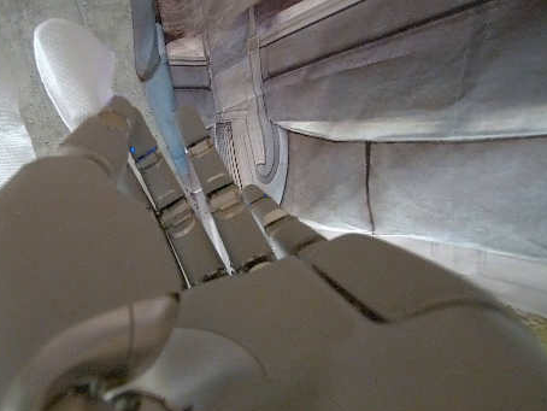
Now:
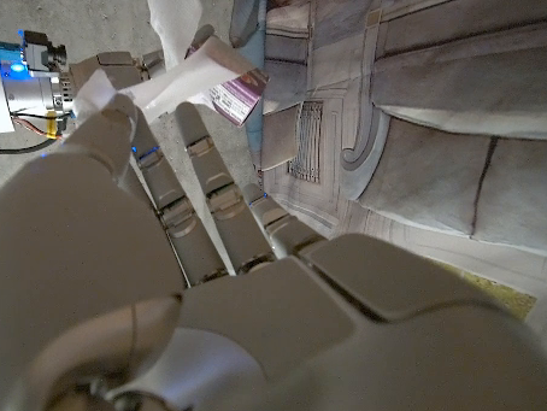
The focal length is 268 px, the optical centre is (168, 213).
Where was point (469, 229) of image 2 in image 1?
[369, 226]
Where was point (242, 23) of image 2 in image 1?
[146, 57]
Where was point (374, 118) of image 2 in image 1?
[274, 134]
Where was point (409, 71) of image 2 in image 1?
[291, 89]
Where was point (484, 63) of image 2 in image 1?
[346, 77]
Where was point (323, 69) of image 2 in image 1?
[225, 92]
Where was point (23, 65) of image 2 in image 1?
moved
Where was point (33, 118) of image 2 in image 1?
moved
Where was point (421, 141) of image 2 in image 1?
[315, 151]
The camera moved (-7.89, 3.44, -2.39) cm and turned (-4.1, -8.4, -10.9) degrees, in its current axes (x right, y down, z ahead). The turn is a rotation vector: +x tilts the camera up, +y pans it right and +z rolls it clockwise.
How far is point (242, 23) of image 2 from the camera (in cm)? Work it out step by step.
Same point in image 1: (146, 57)
Lens distortion: small, but non-square pixels can throw off triangulation
Depth by eye ≈ 75.3 cm
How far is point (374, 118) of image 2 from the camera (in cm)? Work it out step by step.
Same point in image 1: (274, 134)
Lens distortion: small, but non-square pixels can throw off triangulation
Depth by eye ≈ 52.2 cm
